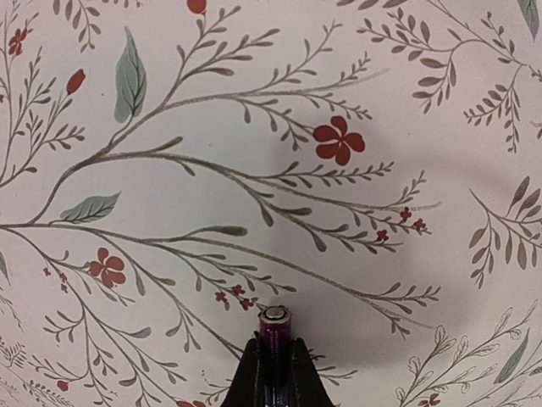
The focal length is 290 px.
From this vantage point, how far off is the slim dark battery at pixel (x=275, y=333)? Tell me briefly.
Somewhere near 8.3 cm.

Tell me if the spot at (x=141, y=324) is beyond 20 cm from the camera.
No.

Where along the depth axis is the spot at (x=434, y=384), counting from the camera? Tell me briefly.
Around 9.8 cm.

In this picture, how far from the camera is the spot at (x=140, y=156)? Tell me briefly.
Depth: 8.4 cm.

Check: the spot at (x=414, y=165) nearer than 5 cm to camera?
No.

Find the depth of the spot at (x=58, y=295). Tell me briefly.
The depth is 9.5 cm.

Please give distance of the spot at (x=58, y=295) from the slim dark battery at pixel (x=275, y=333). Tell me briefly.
9.2 cm or so.

